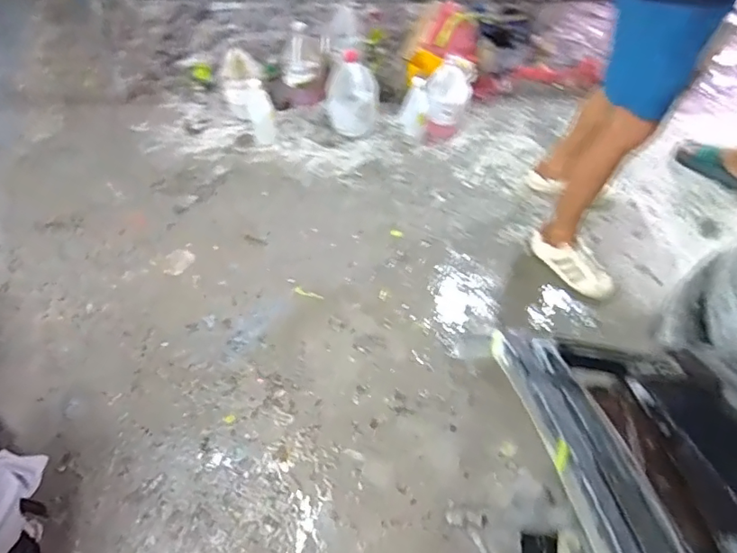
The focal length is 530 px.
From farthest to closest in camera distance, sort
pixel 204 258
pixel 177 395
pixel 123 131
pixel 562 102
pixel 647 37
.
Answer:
pixel 562 102, pixel 123 131, pixel 204 258, pixel 177 395, pixel 647 37

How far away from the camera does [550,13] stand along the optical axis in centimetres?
228.9

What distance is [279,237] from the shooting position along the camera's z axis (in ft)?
5.713

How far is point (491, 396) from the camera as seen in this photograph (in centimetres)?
154.9

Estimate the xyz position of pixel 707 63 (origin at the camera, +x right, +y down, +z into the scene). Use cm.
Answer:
(142.2, -89.4, 223.2)

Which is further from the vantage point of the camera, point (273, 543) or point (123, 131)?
point (123, 131)

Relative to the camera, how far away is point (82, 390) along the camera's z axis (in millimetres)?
1496

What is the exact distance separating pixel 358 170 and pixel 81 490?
4.192 feet

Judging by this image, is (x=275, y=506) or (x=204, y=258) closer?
(x=275, y=506)

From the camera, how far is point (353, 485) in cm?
139.0

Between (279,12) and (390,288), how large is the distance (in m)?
1.286

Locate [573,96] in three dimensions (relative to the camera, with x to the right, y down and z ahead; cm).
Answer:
(82.8, -72.7, 214.3)

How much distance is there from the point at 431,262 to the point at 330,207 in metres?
0.389

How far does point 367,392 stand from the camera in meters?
1.504

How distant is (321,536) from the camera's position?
1.320m

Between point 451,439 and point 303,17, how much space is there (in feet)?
5.703

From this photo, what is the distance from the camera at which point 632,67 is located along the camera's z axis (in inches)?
50.59

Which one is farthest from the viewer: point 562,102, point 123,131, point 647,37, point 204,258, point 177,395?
point 562,102

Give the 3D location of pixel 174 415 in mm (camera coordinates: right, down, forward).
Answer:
(-541, 387, 1476)

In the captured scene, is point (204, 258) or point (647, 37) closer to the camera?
point (647, 37)

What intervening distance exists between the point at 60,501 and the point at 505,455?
3.770 ft

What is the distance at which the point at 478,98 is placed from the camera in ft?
7.020

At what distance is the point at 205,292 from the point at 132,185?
539 mm
